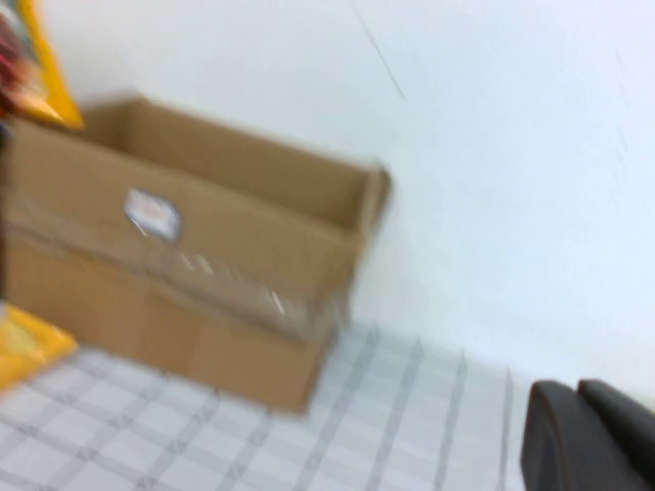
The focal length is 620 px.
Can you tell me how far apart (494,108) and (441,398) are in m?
0.25

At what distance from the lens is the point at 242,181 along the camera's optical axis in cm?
58.6

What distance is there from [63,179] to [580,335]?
0.45m

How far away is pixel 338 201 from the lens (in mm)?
561

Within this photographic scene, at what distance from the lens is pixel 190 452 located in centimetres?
41.4

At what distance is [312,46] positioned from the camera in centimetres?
51.4

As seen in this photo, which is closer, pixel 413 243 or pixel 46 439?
pixel 46 439

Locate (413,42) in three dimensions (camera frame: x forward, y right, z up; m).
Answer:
(0.488, 0.069, 0.169)

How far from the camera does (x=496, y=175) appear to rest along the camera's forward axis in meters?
0.51

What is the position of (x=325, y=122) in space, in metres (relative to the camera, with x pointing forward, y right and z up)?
(0.535, 0.000, 0.118)

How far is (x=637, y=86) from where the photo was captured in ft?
1.52

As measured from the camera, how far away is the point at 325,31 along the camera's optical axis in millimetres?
505

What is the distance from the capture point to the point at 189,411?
17.57 inches

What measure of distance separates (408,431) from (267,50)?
335 mm

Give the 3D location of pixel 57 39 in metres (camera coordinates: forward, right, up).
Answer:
(0.577, -0.247, 0.202)

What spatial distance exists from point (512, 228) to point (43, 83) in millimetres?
391

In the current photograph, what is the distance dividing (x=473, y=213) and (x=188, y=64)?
28.2cm

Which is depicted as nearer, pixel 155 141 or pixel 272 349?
pixel 272 349

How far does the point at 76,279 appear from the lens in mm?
475

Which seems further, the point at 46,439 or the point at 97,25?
the point at 97,25

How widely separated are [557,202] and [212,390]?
0.31 m
